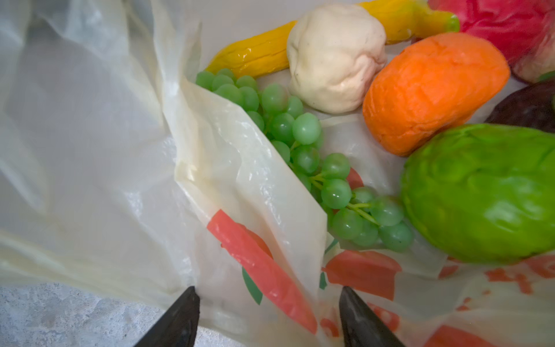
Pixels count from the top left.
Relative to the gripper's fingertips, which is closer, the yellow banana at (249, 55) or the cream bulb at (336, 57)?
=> the cream bulb
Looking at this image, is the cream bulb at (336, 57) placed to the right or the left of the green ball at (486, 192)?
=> left
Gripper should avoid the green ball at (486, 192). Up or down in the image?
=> down
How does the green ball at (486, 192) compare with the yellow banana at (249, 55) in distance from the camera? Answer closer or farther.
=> closer
